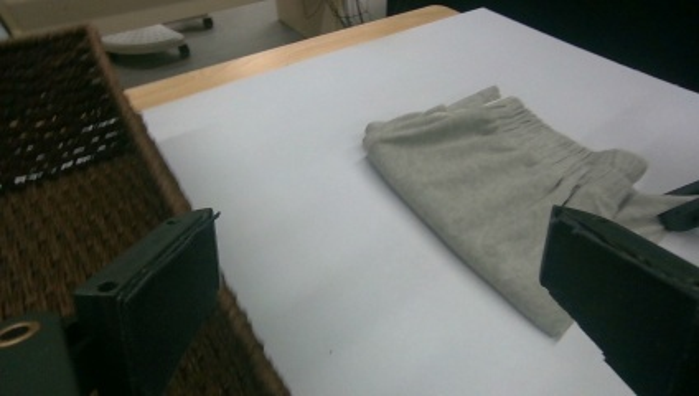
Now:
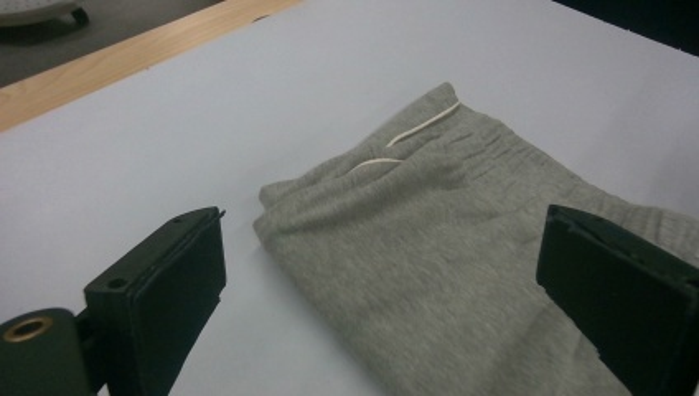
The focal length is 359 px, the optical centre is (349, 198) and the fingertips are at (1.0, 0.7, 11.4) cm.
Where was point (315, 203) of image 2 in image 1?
[403, 128]
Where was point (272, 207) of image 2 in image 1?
[376, 130]
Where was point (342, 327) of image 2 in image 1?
[411, 192]
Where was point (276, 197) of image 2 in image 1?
[378, 126]
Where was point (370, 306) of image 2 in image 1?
[430, 183]
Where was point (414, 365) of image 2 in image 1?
[453, 212]
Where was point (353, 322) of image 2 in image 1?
[419, 189]
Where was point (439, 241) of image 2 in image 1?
[476, 158]
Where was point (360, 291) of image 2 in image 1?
[425, 176]
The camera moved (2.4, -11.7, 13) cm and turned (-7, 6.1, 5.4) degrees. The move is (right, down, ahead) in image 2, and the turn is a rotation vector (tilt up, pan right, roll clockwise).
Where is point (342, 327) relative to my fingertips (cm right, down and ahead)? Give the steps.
In image 1: (411, 192)
Lens distortion: small
Without the rotation = (411, 192) rotated by (7, -6.1, -5.4) degrees = (370, 144)
Disparity in y = 144 − 327 = -183 px
Pixels from centre = 144 − 198 = -54 px
Depth = (focal length × move down − pixels from centre × move ahead) ÷ disparity = (359 × (-11.7) − (-54) × 13) ÷ (-183) = (-4200.3 − (-702)) ÷ (-183) = -3498.3 ÷ (-183) = 19.1 cm
Right of the camera = (x − centre x) × depth ÷ focal length = (342 − 349) × 19.1 ÷ 359 = -0.4 cm
Down from the camera = (y − centre y) × depth ÷ focal length = (327 − 198) × 19.1 ÷ 359 = 6.9 cm
Offset = (right, down, depth) − fingertips = (-0.4, 6.9, 19.1) − (1.0, 0.7, 11.4) = (-1.4, 6.2, 7.7) cm
Between the fingers? no
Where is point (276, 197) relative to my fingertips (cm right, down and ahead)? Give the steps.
In image 1: (378, 126)
Lens distortion: small
Without the rotation = (378, 126) rotated by (7, -6.1, -5.4) degrees = (331, 79)
Disparity in y = 79 − 197 = -118 px
Pixels from centre = 79 − 198 = -119 px
Depth = (focal length × move down − pixels from centre × move ahead) ÷ disparity = (359 × (-11.7) − (-119) × 13) ÷ (-118) = (-4200.3 − (-1547)) ÷ (-118) = -2653.3 ÷ (-118) = 22.5 cm
Right of the camera = (x − centre x) × depth ÷ focal length = (276 − 349) × 22.5 ÷ 359 = -4.6 cm
Down from the camera = (y − centre y) × depth ÷ focal length = (197 − 198) × 22.5 ÷ 359 = -0.1 cm
Offset = (right, down, depth) − fingertips = (-4.6, -0.1, 22.5) − (1.0, 0.7, 11.4) = (-5.6, -0.8, 11.1) cm
Between the fingers? no
